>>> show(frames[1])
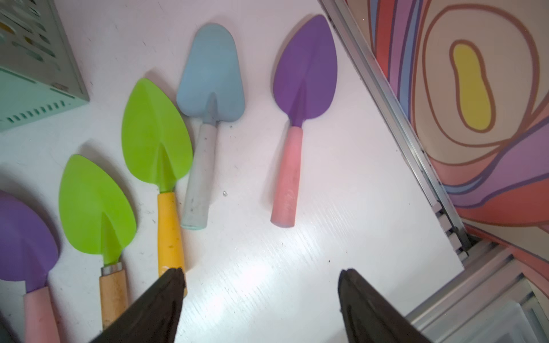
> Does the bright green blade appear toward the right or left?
Left.
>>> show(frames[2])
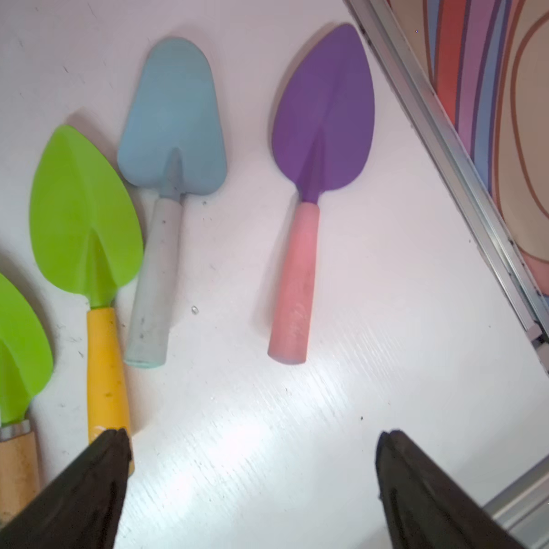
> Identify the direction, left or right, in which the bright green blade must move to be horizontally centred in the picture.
Right.
